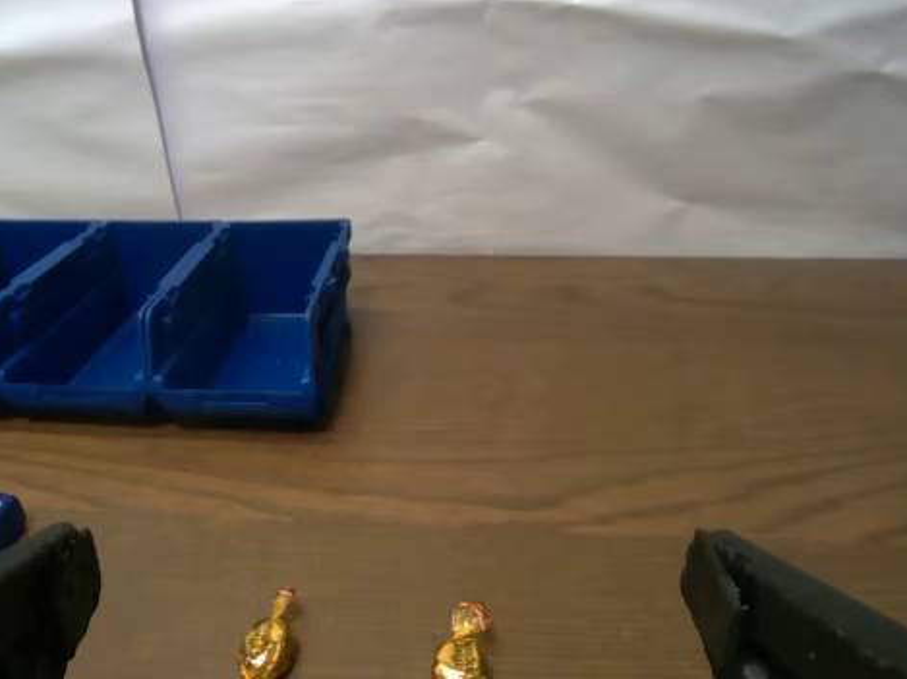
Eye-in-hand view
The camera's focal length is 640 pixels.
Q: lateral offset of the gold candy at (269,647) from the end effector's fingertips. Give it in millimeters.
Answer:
54 millimetres to the left
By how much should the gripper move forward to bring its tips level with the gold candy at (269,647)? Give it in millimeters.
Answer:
Approx. 92 millimetres
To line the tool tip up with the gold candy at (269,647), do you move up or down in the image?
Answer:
Down
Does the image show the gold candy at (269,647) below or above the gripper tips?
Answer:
Below
